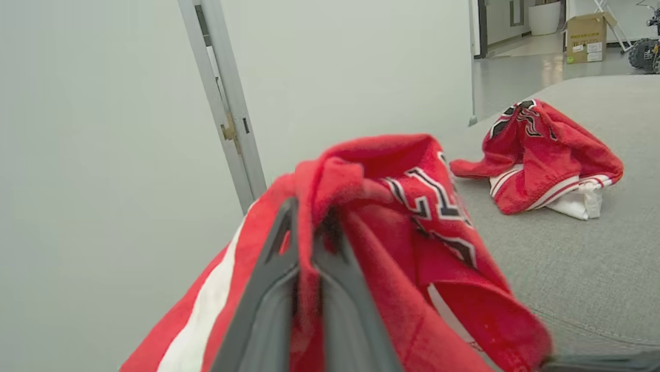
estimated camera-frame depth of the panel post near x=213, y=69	73.2 centimetres
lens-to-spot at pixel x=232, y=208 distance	80.4 centimetres
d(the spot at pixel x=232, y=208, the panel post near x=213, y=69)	30.4 centimetres
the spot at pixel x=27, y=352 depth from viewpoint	56.7 centimetres
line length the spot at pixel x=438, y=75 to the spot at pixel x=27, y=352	129.3 centimetres
